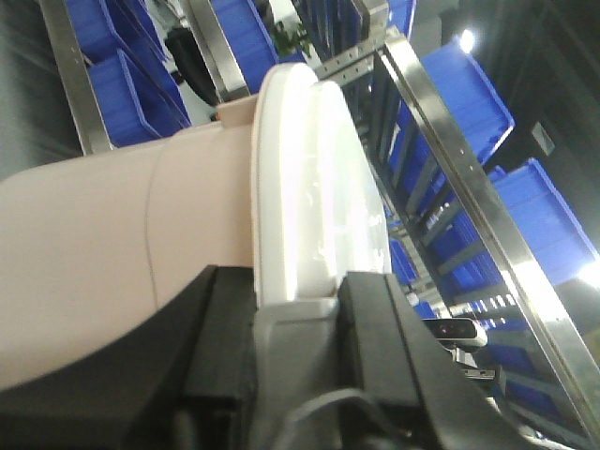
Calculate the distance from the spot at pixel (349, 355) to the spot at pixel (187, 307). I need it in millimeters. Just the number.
32

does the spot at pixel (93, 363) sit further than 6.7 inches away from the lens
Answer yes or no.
no

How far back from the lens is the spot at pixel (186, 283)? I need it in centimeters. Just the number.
12.2

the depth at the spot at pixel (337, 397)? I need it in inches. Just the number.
3.4

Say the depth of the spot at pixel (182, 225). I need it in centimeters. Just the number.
12.8

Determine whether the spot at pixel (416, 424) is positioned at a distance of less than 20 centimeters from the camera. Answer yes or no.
yes

